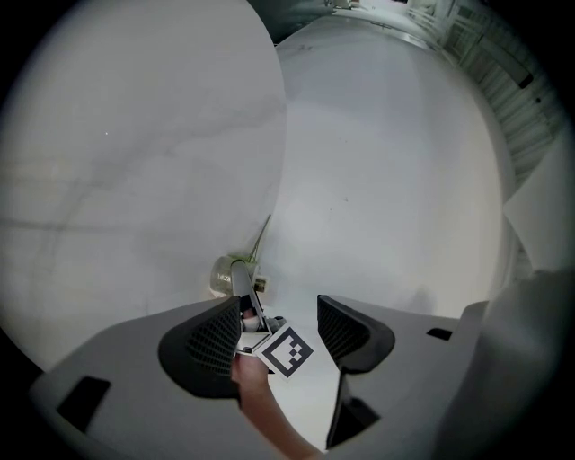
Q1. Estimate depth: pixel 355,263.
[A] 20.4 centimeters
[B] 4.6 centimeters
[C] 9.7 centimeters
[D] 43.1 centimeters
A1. [D]

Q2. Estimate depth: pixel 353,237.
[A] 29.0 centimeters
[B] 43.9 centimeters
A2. [B]

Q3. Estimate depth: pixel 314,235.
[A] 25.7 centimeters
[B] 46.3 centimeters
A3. [B]

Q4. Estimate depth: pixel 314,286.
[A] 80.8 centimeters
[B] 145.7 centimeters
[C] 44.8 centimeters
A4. [C]

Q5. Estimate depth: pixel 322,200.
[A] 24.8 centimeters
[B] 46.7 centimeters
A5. [B]

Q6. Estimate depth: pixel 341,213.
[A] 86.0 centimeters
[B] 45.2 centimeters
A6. [B]

